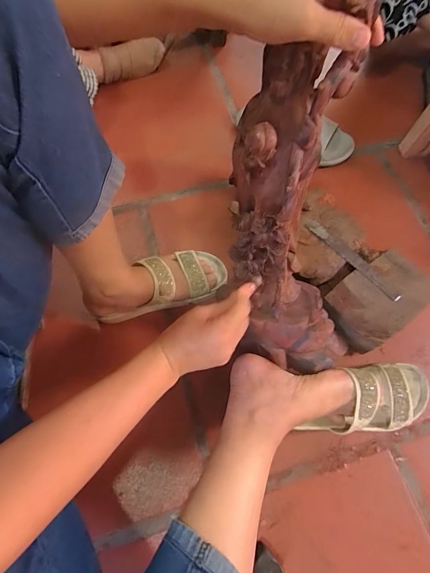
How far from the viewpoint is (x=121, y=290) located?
456 millimetres

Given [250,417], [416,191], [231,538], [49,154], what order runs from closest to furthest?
1. [49,154]
2. [231,538]
3. [250,417]
4. [416,191]

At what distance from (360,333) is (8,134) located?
0.46 m

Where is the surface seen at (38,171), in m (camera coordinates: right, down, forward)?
(-0.128, -0.084, 0.233)

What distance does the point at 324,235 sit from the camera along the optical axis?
50.8 centimetres

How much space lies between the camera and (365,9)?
0.791ft

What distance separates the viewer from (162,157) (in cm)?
68.5

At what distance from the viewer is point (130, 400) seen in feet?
1.06

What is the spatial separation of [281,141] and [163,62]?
2.141 ft

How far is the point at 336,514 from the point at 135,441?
296 millimetres

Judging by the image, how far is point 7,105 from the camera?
0.19 metres

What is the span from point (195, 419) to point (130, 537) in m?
0.17

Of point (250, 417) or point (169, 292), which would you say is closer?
point (250, 417)

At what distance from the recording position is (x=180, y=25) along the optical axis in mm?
254

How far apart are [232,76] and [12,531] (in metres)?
0.97

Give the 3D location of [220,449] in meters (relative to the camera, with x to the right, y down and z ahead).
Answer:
(0.007, 0.186, 0.383)

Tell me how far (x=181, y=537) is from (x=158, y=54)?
34.86 inches

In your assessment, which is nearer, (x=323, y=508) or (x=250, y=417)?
(x=250, y=417)

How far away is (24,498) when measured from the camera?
0.25 m

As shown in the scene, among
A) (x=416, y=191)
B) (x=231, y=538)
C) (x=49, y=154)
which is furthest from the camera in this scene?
(x=416, y=191)

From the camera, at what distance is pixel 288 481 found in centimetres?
47.2

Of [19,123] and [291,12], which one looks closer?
[19,123]

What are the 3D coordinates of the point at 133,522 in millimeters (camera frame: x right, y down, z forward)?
(-109, 316, 455)
